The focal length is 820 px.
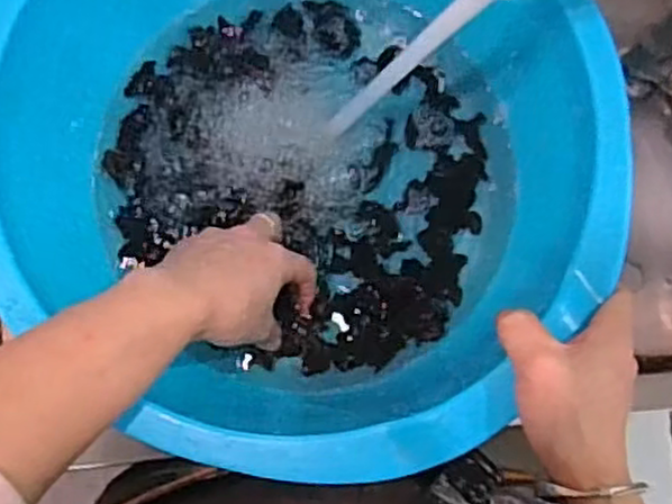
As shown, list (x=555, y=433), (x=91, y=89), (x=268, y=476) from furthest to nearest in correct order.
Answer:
(x=91, y=89) → (x=268, y=476) → (x=555, y=433)

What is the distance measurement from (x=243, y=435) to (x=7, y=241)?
0.556ft

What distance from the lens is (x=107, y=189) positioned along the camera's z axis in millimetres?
596

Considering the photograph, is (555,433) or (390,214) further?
(390,214)

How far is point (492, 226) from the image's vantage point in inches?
23.75

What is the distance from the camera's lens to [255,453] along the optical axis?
0.451 m

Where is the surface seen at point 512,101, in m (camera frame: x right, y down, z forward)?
(0.128, -0.108, 0.580)

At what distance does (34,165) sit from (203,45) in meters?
0.162

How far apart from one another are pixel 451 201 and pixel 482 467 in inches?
7.76

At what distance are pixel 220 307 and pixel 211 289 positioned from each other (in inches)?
0.48

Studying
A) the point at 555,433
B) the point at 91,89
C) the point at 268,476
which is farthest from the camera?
the point at 91,89

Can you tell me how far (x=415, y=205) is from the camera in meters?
0.605

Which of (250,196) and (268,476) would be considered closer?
(268,476)

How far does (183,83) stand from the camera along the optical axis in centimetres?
60.0

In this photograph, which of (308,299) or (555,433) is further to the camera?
(308,299)

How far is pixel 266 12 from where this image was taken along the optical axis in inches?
24.87

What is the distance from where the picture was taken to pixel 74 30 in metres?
0.535

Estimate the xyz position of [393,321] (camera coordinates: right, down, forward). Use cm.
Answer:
(4.3, 5.0, 58.9)

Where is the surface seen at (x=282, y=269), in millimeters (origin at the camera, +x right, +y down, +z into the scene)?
(-33, 11, 525)

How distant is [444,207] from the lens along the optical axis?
60.4 centimetres

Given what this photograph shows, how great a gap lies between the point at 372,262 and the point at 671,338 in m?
0.237

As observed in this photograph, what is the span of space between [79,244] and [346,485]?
0.786 feet

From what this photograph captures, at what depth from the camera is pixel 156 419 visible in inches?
17.91
